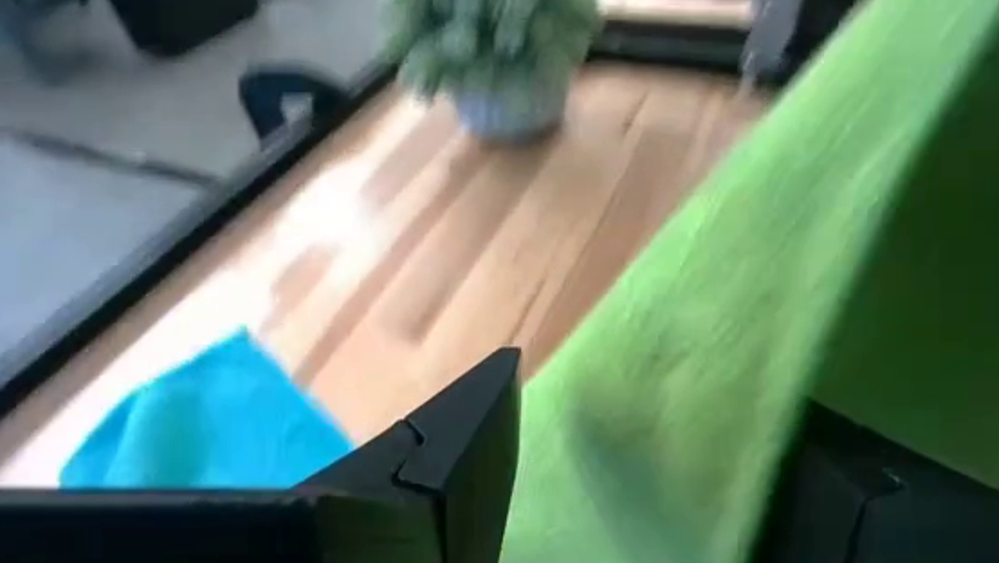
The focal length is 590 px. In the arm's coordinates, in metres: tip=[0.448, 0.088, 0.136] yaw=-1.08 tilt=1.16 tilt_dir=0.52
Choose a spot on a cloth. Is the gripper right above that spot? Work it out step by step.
Cloth: pixel (217, 426)
Where the gripper would land: below the picture
Gap right in the picture ≈ -0.194 m
Gap up in the picture ≈ 0.089 m
Picture right, in the arm's axes = (cos(yaw), sin(yaw)) = (cos(-1.08), sin(-1.08)) = (0.471, -0.882)
Picture up, in the arm's axes = (-sin(yaw), cos(yaw)) = (0.882, 0.471)
Move = gap right · picture right + gap up · picture up = -0.194 · (0.471, -0.882) + 0.089 · (0.882, 0.471) = (-0.013, 0.213) m
New position = tip + move = (0.448, 0.088) + (-0.013, 0.213) = (0.435, 0.301) m
Length of the move = √((-0.013)² + 0.213²) = 0.213 m
Lined up (within 0.02 m)? 0.213 ≥ 0.02, so no
